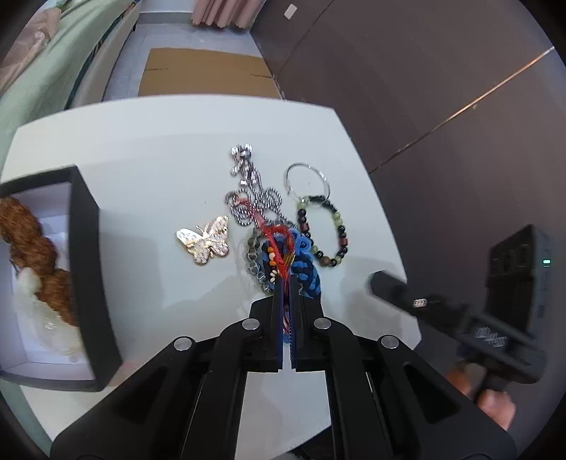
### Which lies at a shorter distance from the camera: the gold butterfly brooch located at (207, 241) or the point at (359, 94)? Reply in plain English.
The gold butterfly brooch located at (207, 241) sits closer.

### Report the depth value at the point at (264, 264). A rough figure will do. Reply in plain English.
The point at (264, 264) sits about 16 centimetres away.

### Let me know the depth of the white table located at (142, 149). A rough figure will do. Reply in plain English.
It's about 15 centimetres away.

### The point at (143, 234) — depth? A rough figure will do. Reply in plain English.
That's 14 centimetres.

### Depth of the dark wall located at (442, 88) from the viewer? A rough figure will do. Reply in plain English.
Estimated at 38 centimetres.

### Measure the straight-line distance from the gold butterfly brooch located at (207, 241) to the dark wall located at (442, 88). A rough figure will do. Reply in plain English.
66 centimetres or so.

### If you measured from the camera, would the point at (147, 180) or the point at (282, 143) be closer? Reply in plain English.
The point at (147, 180).

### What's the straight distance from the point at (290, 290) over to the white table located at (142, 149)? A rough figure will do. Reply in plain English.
Roughly 17 centimetres in a straight line.

